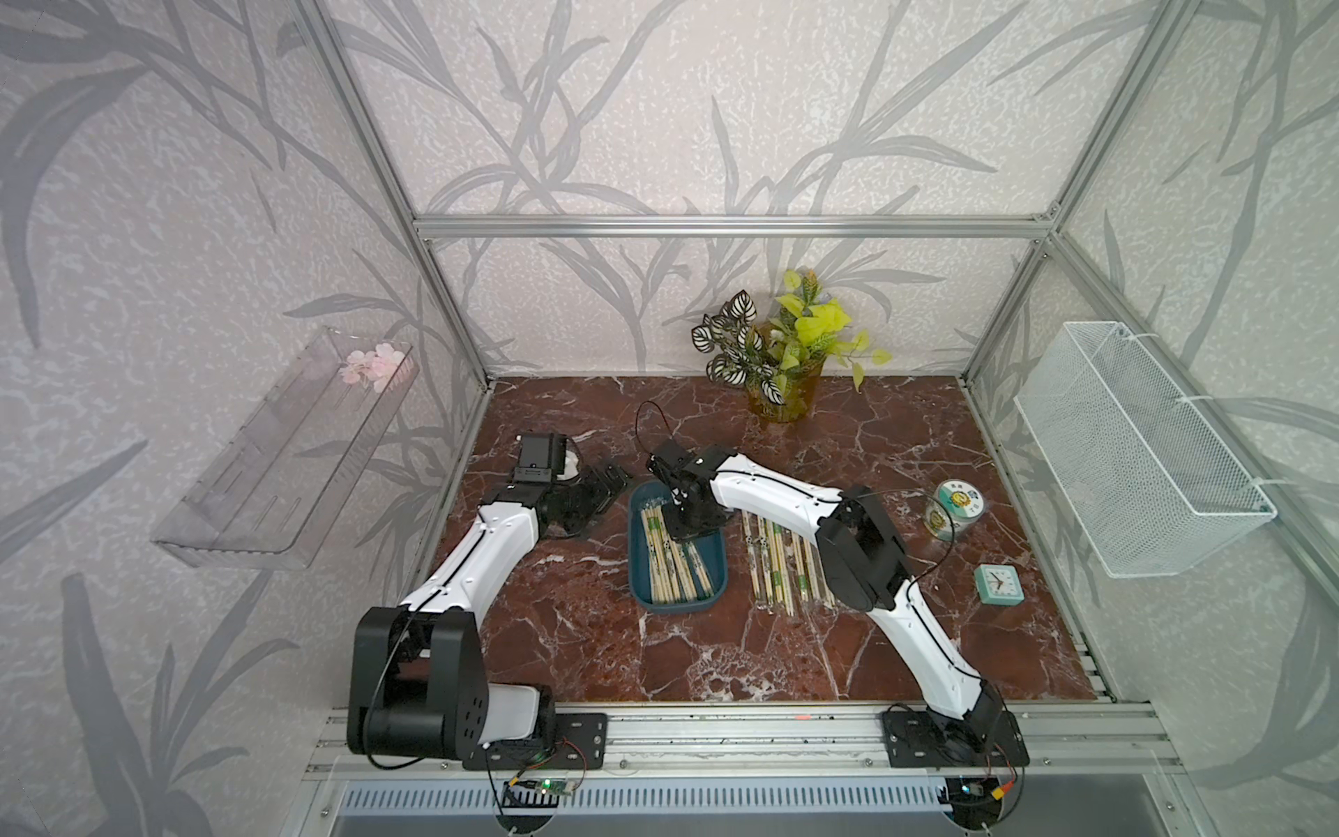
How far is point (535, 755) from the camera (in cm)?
68.6
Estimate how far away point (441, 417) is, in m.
1.107
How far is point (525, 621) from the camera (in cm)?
86.7
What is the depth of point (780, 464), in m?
1.071
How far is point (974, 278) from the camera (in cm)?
108.1
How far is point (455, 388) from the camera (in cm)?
117.5
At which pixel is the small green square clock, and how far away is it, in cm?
(995, 585), 88.2 cm
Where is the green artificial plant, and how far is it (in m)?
(803, 329), 0.979 m
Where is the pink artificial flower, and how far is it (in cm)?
(375, 369), 77.7 cm
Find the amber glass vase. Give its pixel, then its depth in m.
(796, 388), 1.184 m
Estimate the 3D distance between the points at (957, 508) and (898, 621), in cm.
38.3
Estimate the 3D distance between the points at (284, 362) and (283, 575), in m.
0.290
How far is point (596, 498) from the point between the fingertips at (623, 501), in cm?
10.1
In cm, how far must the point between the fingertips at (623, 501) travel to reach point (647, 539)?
11.2
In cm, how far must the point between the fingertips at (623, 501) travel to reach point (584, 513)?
11.8
